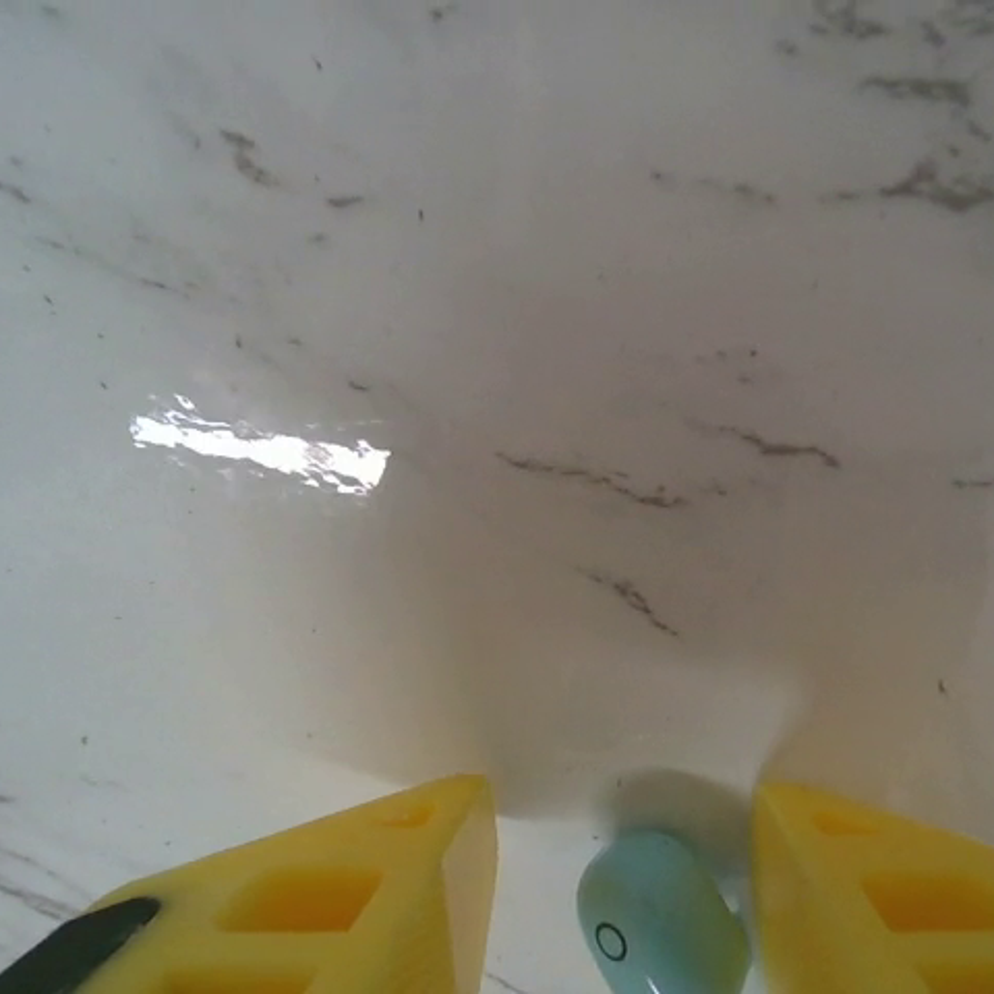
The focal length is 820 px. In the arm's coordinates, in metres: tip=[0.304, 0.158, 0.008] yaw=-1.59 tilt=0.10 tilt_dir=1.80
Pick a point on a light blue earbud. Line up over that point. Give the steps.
Light blue earbud: pixel (663, 932)
Where the gripper would land: (622, 813)
Gap right in the picture ≈ 0.005 m
Gap up in the picture ≈ -0.004 m
Picture right, in the arm's axes = (cos(yaw), sin(yaw)) = (cos(-1.59), sin(-1.59)) = (-0.019, -1.000)
Picture up, in the arm's axes = (-sin(yaw), cos(yaw)) = (1.000, -0.019)
Move = gap right * picture right + gap up * picture up = 0.005 * (-0.019, -1.000) + (-0.004) * (1.000, -0.019) = (-0.004, -0.005) m
Goal = tip + move = (0.304, 0.158) + (-0.004, -0.005) = (0.300, 0.153) m
Distance to move = sqrt((-0.004)^2 + (-0.005)^2) = 0.006 m
Lined up before moving (within 0.02 m)? 0.006 < 0.02, so yes
